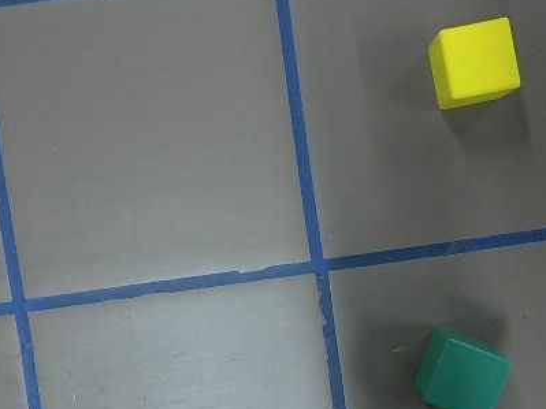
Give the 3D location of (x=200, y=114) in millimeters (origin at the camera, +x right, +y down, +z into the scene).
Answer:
(-56, -70, 499)

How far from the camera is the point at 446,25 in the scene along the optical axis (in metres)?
0.488

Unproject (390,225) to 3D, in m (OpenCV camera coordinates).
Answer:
(0.091, 0.016, 0.489)

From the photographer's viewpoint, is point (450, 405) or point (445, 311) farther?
point (445, 311)

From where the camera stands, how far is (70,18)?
506 mm

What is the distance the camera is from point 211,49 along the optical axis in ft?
1.638

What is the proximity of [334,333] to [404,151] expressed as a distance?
0.498 feet

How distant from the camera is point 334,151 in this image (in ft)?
1.616

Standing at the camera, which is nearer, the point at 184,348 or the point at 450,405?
the point at 450,405

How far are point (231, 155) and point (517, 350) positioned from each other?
0.270 metres

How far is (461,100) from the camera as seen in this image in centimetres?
45.1

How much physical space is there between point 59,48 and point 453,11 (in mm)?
305

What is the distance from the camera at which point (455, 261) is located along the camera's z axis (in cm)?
48.5

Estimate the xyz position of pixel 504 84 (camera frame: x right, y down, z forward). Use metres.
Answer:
(0.160, -0.083, 0.435)

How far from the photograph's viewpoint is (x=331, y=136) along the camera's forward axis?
1.616 feet

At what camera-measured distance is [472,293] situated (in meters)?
0.484

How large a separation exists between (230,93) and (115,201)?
0.123 meters

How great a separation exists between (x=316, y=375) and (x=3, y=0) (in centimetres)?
38.0

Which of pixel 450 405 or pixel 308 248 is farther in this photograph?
pixel 308 248

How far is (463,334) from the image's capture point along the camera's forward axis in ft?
1.588

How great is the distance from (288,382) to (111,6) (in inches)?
12.71
